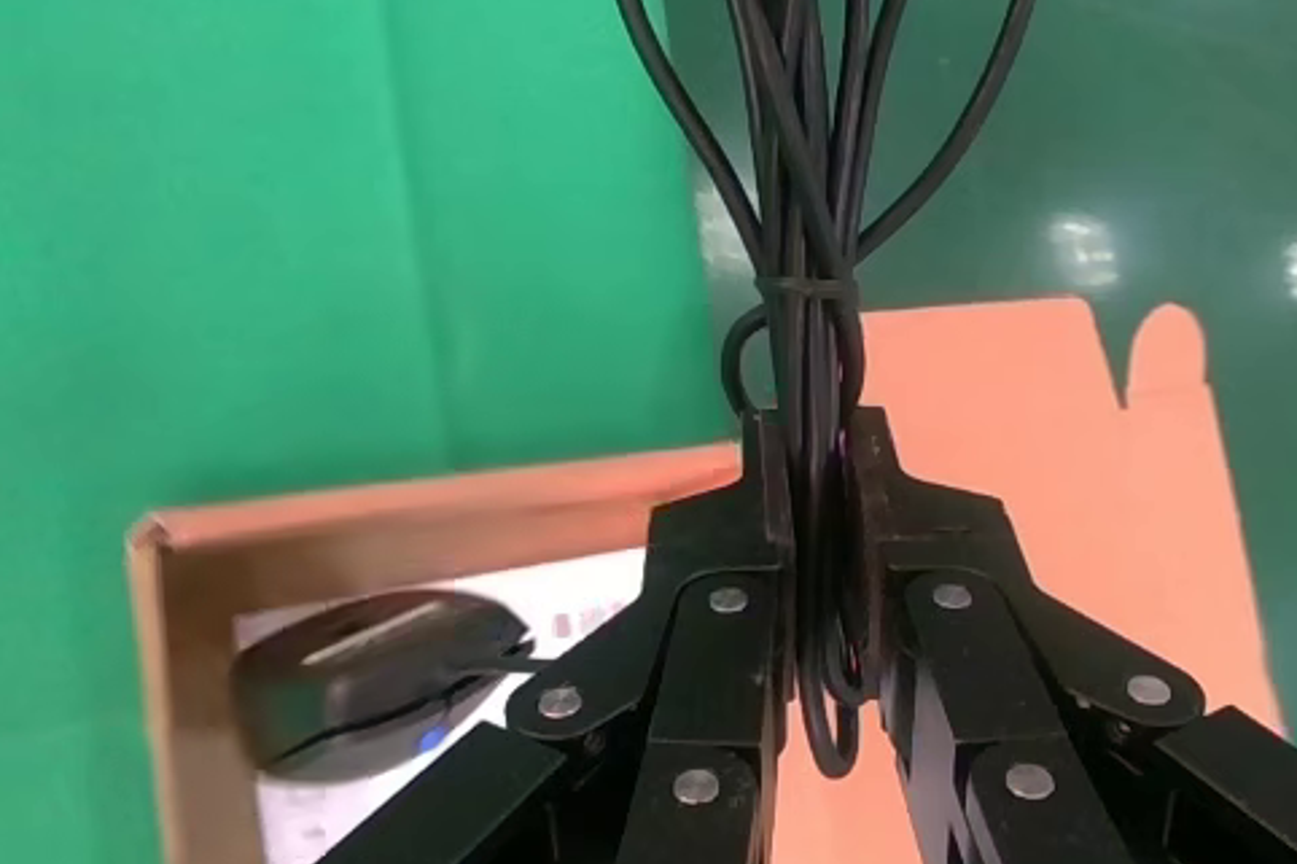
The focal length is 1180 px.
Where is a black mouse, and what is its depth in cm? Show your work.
Location: (359, 682)
Edge pixels: (240, 727), (526, 632)
Size in the image = √((526 − 240)² + (727 − 632)²) = 301 px
Physical size ≈ 8.4 cm
Distance from the camera = focal length × physical size ÷ size in the image = 1180 × 8.4 ÷ 301 = 32.9 cm
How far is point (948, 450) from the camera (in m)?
0.44
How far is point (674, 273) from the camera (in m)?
0.46
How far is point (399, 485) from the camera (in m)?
0.34
